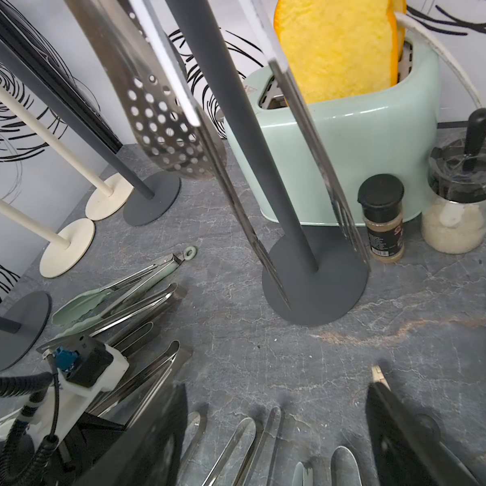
Which way should the wrist camera pan, right or left, to bring the mint toaster located at <357, 146> to the middle of the image? right
Is a left pan the correct fix for the dark grey rack located at <332, 294> being off-centre? no
Compared with panning left, does panning the camera right carry more or less chance of the dark grey rack located at <332, 294> blocking the middle of the view? more
Where should a robot be, right or left of the mint toaster located at <357, 146>, to push it away from the side edge of the picture it's nearest? right
